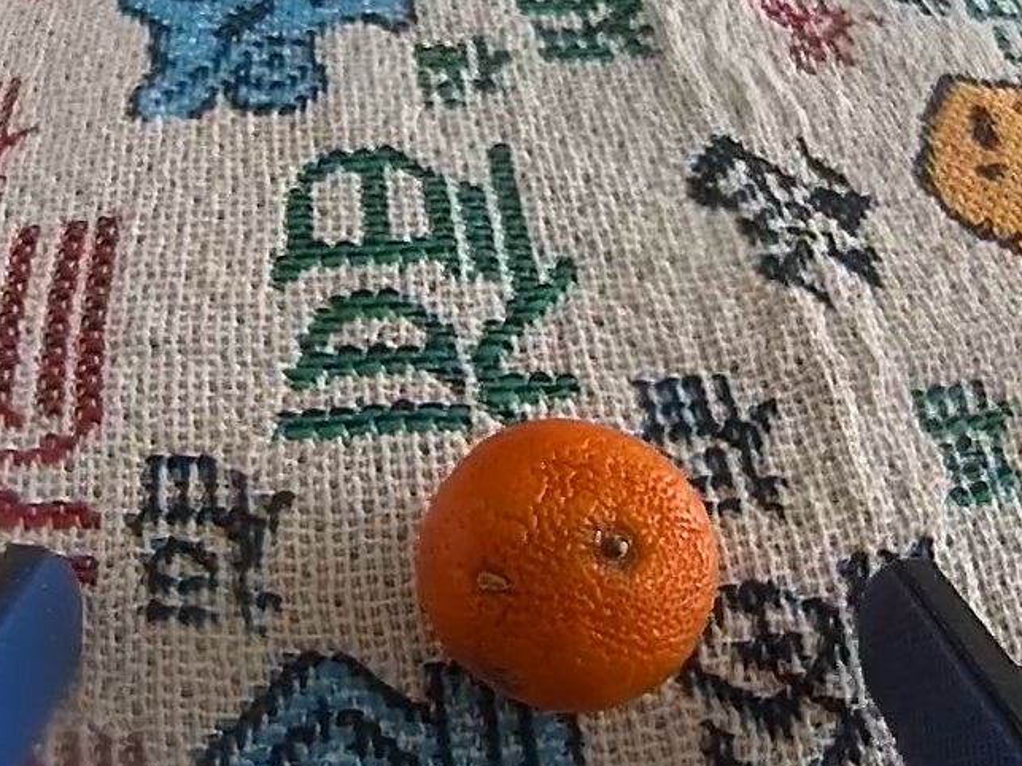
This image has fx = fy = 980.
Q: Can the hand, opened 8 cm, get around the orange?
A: Yes
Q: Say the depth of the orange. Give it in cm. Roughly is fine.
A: 10 cm
